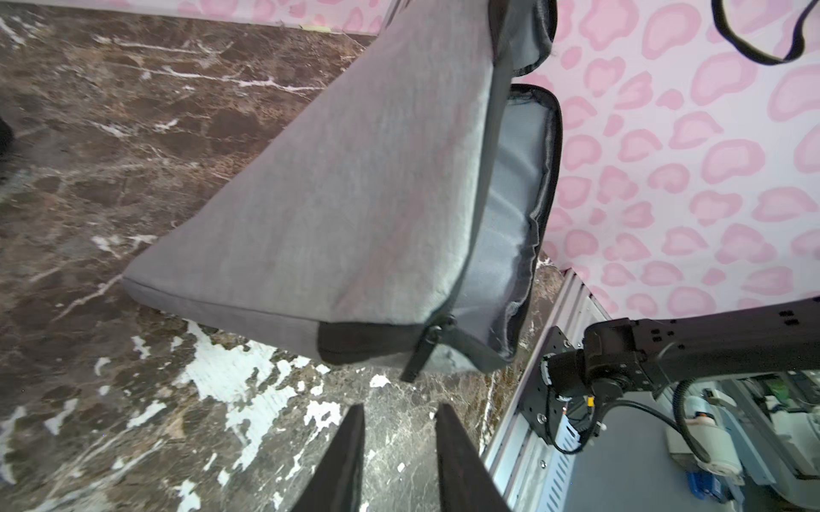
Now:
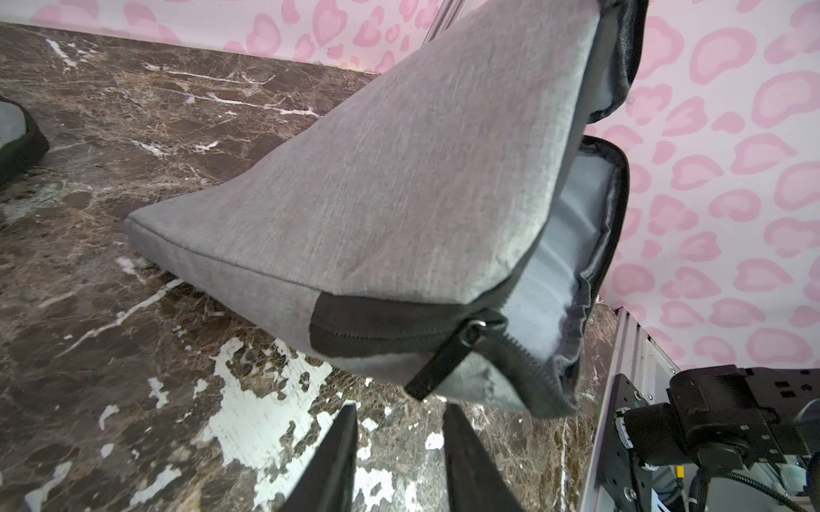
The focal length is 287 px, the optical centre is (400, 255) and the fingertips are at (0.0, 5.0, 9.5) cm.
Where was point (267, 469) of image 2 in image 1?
[235, 402]
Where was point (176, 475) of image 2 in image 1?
[162, 407]
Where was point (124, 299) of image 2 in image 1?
[103, 273]
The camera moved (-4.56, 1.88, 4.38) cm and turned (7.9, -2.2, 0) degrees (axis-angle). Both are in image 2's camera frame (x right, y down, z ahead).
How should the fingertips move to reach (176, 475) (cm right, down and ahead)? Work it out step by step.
In image 1: (162, 407)
Lens distortion: small
Corrected for the turn = (162, 407) rotated by (-7.9, 2.2, 0) degrees = (160, 456)
Parallax in y = 456 − 475 = -19 px
Pixels from centre = 456 − 255 = 201 px
Depth = (focal length × move down − pixels from centre × move ahead) / parallax = (287 × 1.88 − 201 × 4.38) / (-19) = (539.56 − 880.38) / (-19) = -340.82 / (-19) = 17.9 cm
Right of the camera ≈ -14.0 cm
Down from the camera ≈ 12.9 cm
Offset = (right, down, depth) − fingertips = (-14.0, 12.9, 17.9) − (0.0, 5.0, 9.5) = (-14.0, 7.9, 8.4) cm
Between the fingers? no
